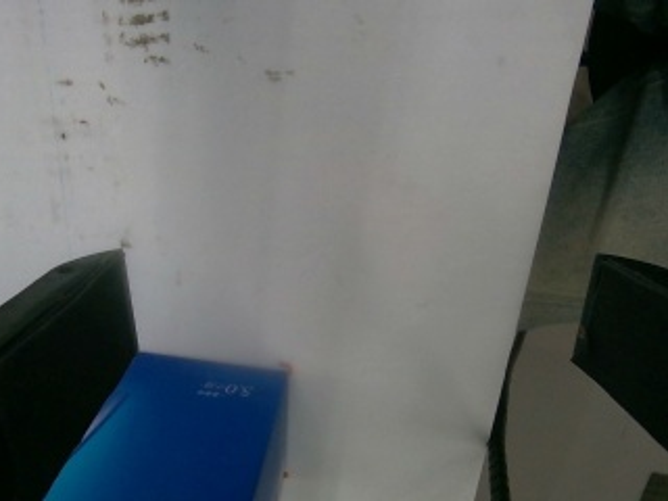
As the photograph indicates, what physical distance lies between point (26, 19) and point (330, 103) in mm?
184

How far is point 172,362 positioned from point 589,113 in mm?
405

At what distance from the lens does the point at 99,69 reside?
25.9cm

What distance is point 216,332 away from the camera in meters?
0.308

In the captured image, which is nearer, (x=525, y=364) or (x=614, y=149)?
(x=614, y=149)

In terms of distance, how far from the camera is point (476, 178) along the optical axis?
0.266 m

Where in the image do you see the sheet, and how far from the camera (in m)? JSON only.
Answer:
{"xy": [316, 188], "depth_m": 0.273}

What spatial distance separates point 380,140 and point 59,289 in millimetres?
215

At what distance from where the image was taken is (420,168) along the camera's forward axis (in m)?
0.265

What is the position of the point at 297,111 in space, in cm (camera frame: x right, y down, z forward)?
(-2.1, -8.0, 26.0)

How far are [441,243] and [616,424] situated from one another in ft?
3.544

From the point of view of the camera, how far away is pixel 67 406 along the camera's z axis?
6.9 centimetres

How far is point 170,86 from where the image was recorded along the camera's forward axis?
10.21 inches

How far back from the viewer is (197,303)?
0.302 metres

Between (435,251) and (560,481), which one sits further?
(560,481)

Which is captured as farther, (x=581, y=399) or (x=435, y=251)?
(x=581, y=399)

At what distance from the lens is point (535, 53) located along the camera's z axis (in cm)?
24.4

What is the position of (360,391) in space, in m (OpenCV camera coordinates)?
(0.018, 0.098, 0.316)
